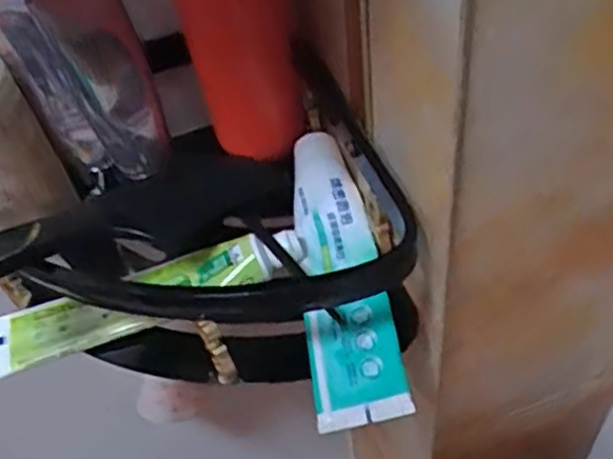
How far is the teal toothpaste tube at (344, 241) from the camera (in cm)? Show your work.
Opposite edges: (303, 135), (367, 425)
Physical size ≈ 15.4 cm
Apparent size = √((367 - 303)² + (425 - 135)²) = 297 px
Focal length ≈ 680 px
Depth = focal length · physical size / apparent size = 680 · 15.4 / 297 = 35.3 cm
